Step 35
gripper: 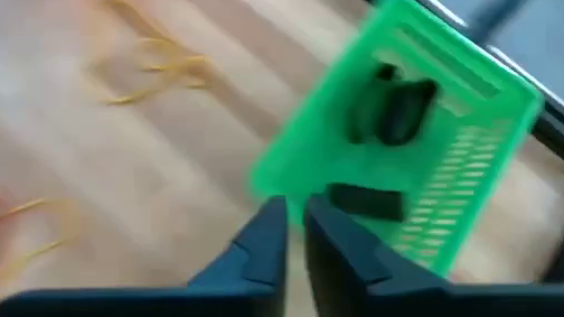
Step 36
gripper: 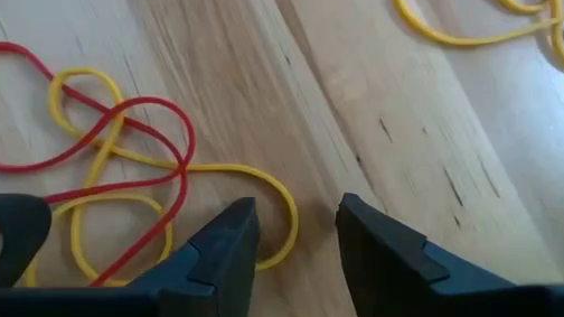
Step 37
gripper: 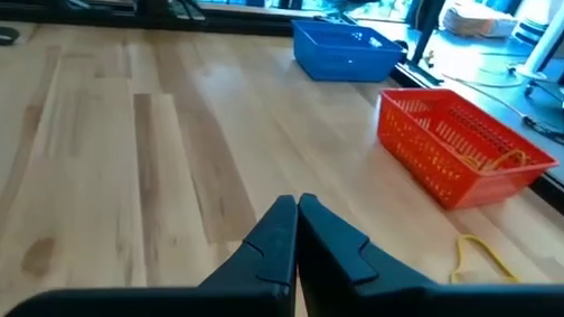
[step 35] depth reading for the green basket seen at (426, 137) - 26.4 centimetres
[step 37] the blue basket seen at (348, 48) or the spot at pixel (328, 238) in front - The spot at pixel (328, 238)
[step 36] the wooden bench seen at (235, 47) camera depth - 11.4 centimetres
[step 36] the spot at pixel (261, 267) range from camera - 10.8 centimetres
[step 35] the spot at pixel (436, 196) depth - 24.0 centimetres
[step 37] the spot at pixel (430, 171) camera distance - 36.4 centimetres
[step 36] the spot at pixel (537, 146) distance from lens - 13.0 centimetres
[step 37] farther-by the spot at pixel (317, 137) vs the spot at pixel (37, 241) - 17.8 centimetres
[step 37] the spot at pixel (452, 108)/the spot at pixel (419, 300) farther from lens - The spot at pixel (452, 108)
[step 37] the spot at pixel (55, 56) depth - 44.9 centimetres
